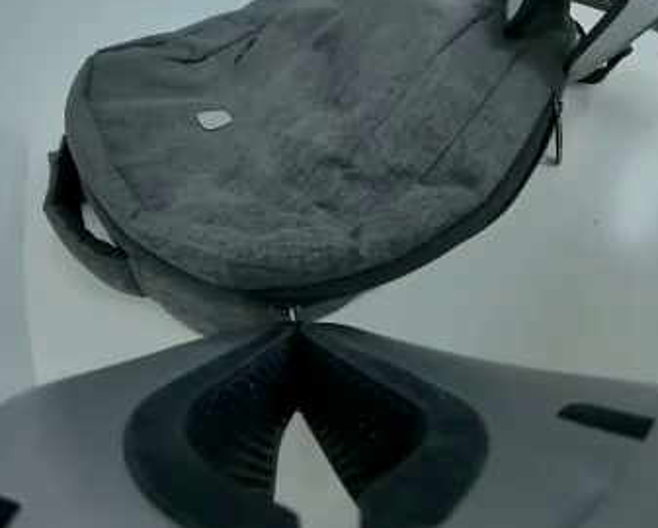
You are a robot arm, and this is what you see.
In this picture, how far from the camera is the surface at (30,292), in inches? Around 6.1 in
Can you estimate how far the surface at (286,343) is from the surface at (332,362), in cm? Around 1.9 cm
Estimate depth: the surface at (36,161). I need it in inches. Around 9.4 in
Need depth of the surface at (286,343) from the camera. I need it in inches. Around 4.1 in
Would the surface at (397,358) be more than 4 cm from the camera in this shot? Yes
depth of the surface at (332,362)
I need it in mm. Around 96 mm
